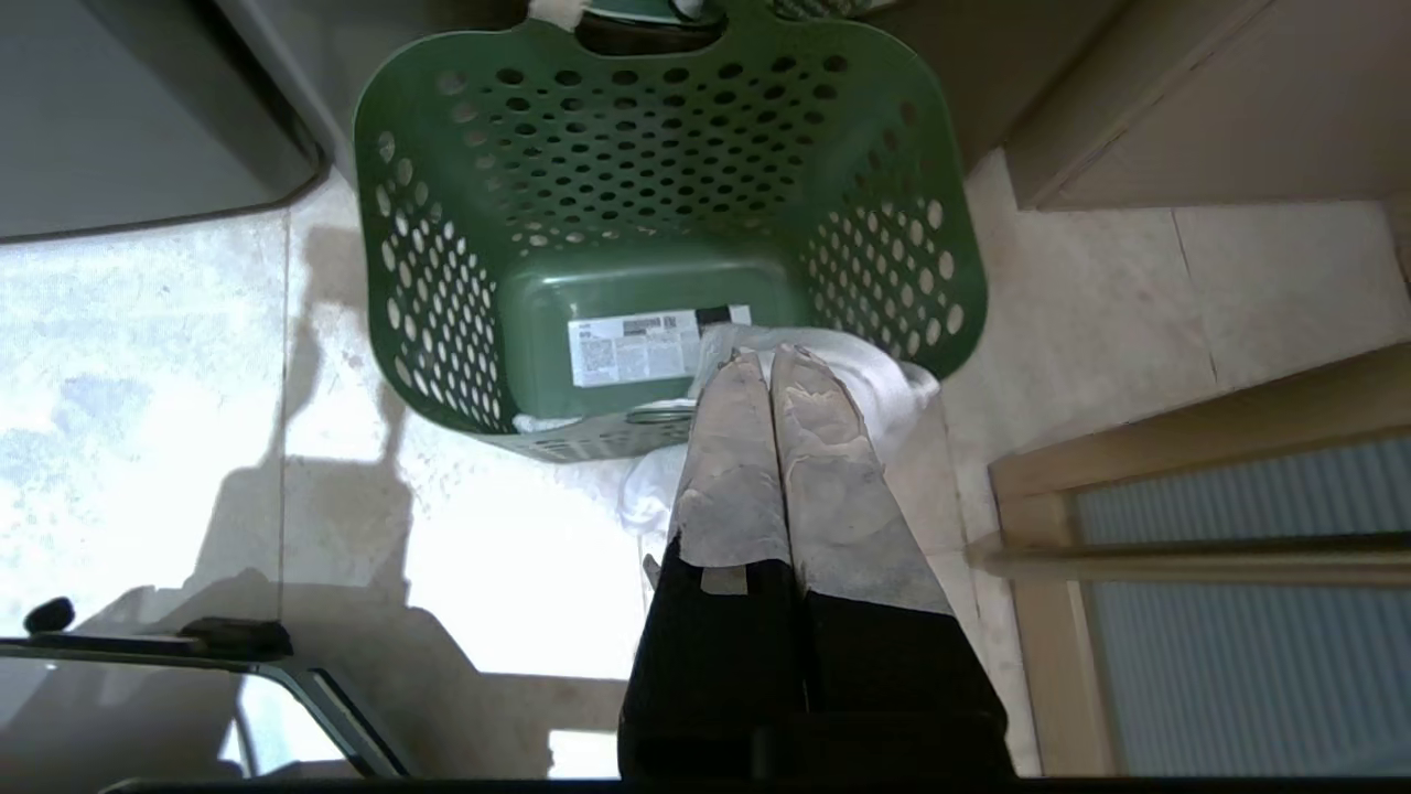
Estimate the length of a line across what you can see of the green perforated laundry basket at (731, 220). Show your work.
Real size ≈ 38.3 cm
Edges: (369, 260), (963, 196)
Apparent size = √((963 − 369)² + (260 − 196)²) = 597 px
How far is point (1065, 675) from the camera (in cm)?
66.2
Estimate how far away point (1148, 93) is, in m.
0.62
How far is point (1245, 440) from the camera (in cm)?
44.6
